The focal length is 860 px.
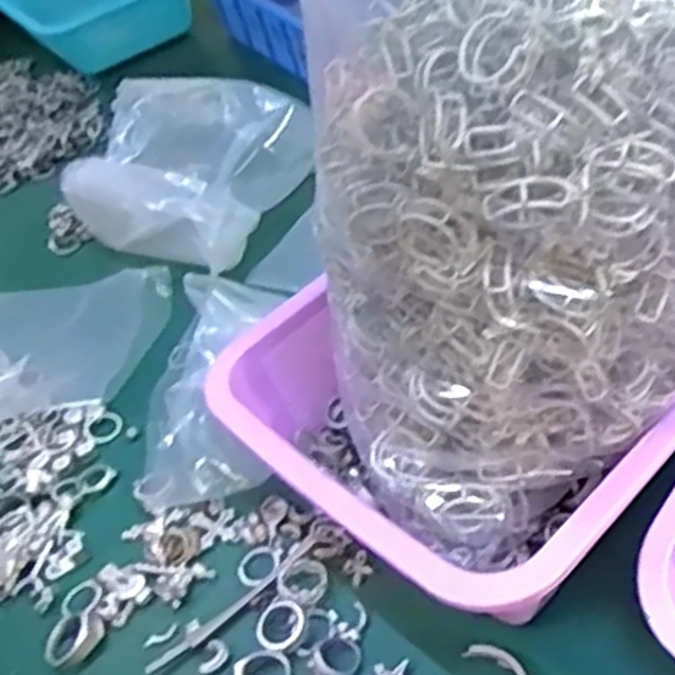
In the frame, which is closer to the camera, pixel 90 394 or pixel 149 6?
pixel 90 394

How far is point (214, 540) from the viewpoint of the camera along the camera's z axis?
1.558 feet

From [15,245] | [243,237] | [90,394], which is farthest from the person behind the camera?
[15,245]

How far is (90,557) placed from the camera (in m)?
0.49

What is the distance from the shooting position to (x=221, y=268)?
2.028 ft

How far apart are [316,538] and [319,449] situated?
49 mm

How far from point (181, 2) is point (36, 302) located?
45.2cm

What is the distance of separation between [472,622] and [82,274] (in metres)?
0.43

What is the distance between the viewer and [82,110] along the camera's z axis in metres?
0.92

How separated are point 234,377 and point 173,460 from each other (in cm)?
7.0

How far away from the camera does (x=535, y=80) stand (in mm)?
276

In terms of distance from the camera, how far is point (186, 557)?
0.47 metres

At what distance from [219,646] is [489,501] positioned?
0.15 m

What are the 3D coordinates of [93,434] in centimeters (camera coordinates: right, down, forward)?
(-14.6, 5.8, 55.9)

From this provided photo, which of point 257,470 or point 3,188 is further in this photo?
point 3,188

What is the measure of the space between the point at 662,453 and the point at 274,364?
0.698 ft

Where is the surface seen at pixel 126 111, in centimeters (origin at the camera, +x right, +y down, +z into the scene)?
(-15.8, -17.2, 66.9)

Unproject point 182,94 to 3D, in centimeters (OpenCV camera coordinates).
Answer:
(-12.0, -19.1, 68.5)

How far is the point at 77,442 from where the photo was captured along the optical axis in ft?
1.81

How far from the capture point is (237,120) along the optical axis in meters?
0.70

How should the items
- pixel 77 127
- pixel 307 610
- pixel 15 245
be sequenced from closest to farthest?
pixel 307 610 → pixel 15 245 → pixel 77 127

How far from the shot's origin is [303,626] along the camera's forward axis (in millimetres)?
422

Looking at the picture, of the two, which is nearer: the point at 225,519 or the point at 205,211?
the point at 225,519
